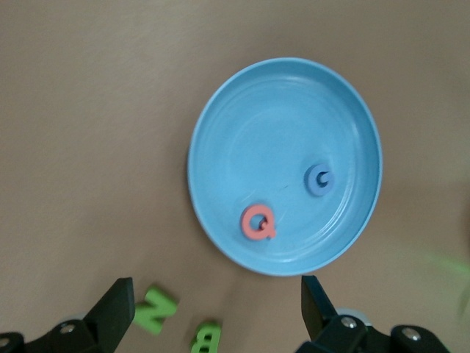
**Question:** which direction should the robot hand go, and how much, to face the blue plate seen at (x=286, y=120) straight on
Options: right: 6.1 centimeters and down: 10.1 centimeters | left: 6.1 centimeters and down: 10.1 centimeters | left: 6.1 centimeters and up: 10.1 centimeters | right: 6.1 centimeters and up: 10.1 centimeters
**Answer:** right: 6.1 centimeters and up: 10.1 centimeters

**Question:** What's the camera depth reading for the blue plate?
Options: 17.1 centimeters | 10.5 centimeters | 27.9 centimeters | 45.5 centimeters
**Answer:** 27.9 centimeters

